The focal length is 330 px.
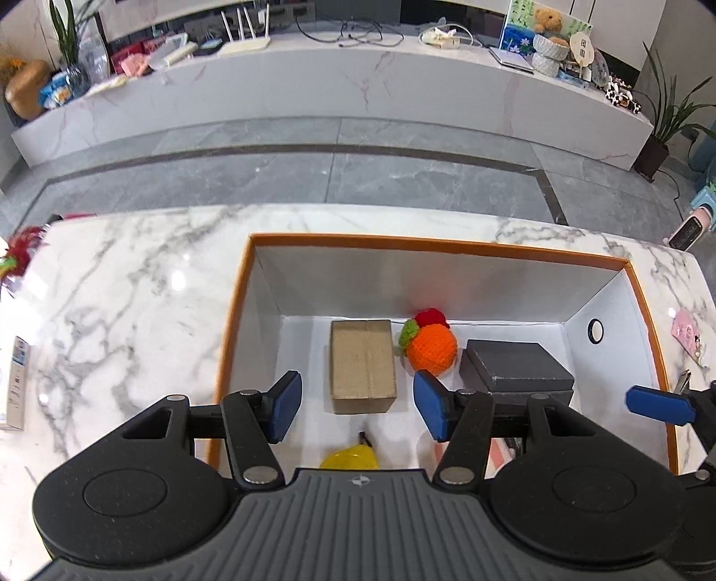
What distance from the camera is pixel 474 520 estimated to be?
0.048 meters

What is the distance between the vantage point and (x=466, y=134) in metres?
1.153

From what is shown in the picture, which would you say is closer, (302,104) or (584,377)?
(584,377)

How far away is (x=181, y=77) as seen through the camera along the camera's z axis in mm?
965

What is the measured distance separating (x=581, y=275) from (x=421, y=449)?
194 mm

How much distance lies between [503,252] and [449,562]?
0.207 metres

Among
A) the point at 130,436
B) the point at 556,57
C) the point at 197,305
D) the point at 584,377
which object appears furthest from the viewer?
the point at 556,57

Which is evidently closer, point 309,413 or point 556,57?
point 309,413

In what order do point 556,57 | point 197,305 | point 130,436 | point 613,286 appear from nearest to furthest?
point 130,436 → point 613,286 → point 197,305 → point 556,57

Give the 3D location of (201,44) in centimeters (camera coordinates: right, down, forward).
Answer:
(-67.2, -109.3, 98.3)

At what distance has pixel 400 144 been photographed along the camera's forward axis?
1.102 metres

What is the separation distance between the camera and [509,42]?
97.7 cm

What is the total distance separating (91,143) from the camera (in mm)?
1157

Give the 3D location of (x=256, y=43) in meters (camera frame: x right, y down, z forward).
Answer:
(-0.395, -0.989, 0.952)

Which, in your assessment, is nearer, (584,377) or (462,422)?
(462,422)

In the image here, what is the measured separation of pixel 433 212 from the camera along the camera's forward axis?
0.373m

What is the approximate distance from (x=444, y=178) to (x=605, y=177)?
83.2 centimetres

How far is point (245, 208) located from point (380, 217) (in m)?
0.163

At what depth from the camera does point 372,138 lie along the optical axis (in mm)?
1115

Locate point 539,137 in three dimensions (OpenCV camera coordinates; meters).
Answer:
(0.759, -0.691, 1.142)

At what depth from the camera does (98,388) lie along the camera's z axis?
0.260 m

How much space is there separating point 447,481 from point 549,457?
2.5cm

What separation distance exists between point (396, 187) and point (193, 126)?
0.959 metres
